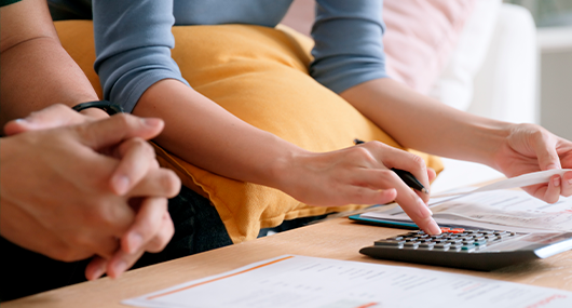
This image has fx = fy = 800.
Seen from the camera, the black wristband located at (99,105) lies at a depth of seven hundred thirty-nine millimetres.
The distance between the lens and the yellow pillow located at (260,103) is nine hundred thirty-nine millimetres.
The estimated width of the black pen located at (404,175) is ten millimetres.
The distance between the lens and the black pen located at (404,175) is eight hundred four millimetres.
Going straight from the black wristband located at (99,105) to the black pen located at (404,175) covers three hundred four millimetres.
